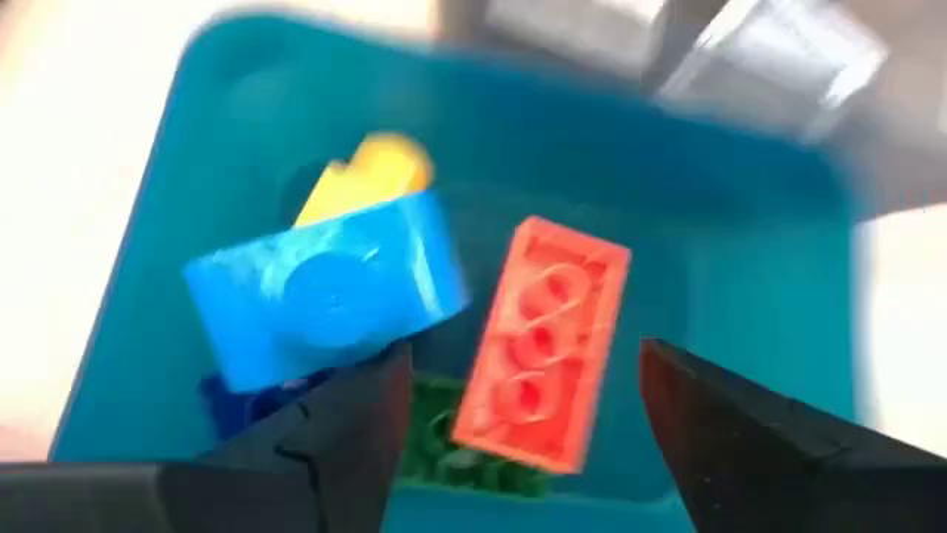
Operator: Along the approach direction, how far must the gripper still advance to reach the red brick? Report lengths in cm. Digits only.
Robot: 2.0
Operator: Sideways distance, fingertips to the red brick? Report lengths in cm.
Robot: right by 0.7
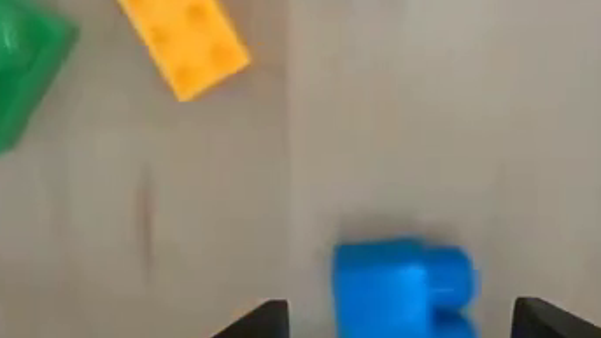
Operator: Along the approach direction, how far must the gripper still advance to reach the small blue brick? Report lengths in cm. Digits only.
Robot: 10.1
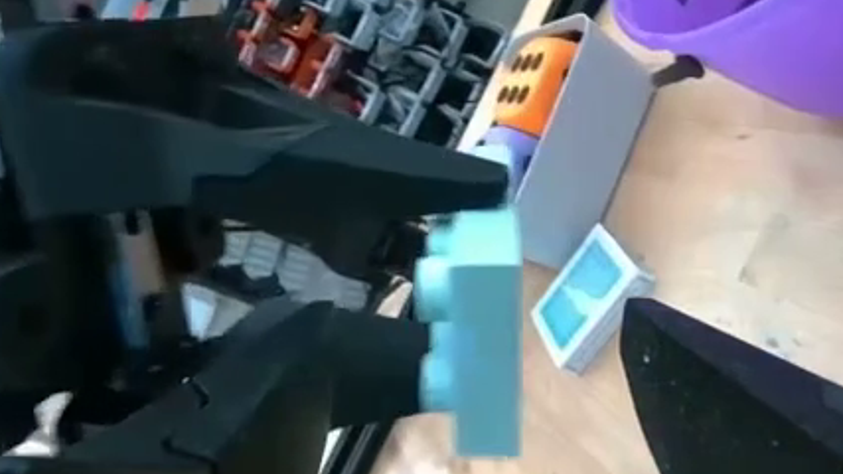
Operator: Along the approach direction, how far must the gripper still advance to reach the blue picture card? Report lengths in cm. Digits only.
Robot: 31.3
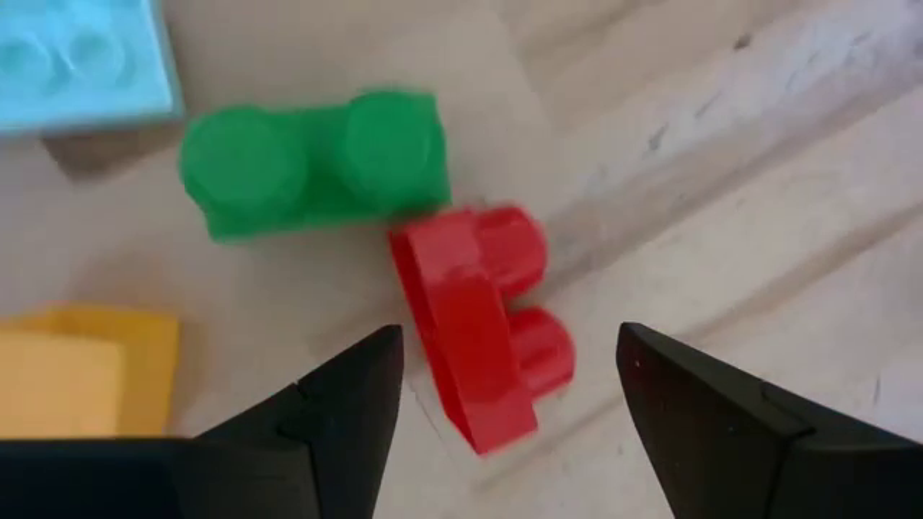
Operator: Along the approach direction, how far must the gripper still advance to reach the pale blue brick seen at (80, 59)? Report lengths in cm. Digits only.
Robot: 2.6
